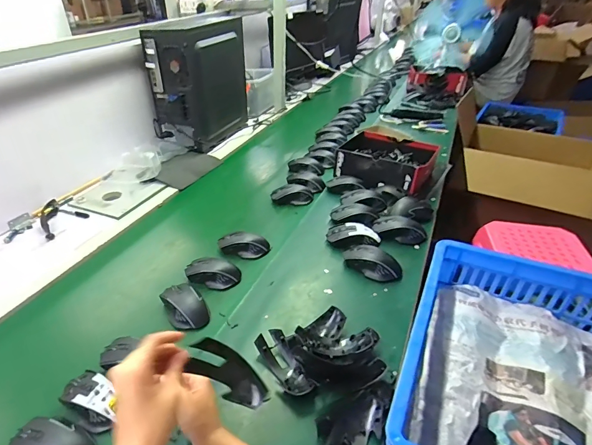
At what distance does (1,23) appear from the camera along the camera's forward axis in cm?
89.5

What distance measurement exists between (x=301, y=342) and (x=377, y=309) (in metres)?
0.18

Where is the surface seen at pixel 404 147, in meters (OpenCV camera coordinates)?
(0.314, -0.220, 1.156)

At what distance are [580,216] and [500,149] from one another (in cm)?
45.7

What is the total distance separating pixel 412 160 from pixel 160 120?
2.760ft

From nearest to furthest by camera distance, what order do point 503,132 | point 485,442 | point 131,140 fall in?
point 485,442 → point 131,140 → point 503,132

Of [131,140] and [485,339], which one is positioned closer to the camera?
[485,339]

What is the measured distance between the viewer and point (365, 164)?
1.05m

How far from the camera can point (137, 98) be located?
1159 millimetres

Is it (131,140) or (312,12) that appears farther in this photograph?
(312,12)

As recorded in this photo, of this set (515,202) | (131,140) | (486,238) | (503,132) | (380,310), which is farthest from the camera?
(503,132)

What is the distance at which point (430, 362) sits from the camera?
64.3 cm

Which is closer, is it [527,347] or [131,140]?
[527,347]

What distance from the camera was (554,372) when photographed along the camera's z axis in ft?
2.14

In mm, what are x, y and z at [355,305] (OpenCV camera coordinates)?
(107, 157, 690)

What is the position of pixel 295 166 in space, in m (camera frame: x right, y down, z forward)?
(-0.011, -0.175, 1.182)

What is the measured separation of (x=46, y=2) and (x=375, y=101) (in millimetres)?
1257

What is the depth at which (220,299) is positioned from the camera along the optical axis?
0.69 meters

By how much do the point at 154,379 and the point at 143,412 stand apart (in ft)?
0.10

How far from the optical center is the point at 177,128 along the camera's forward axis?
3.913ft

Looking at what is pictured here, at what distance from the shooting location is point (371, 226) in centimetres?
88.5

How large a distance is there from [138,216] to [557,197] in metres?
1.54

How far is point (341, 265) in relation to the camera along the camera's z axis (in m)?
0.78
